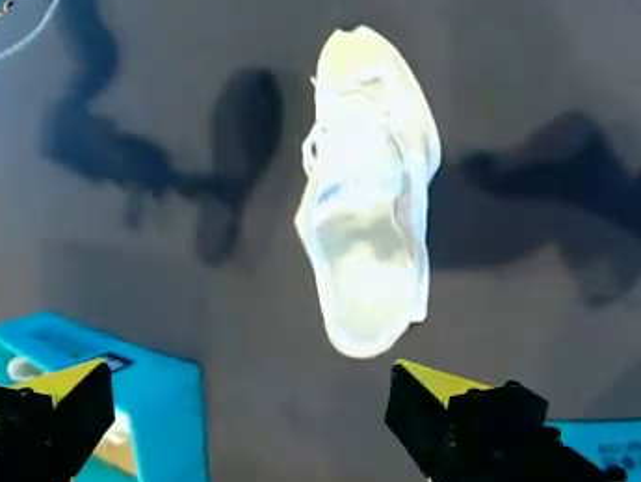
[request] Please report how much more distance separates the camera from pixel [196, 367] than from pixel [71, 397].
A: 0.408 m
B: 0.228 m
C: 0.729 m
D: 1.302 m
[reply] A
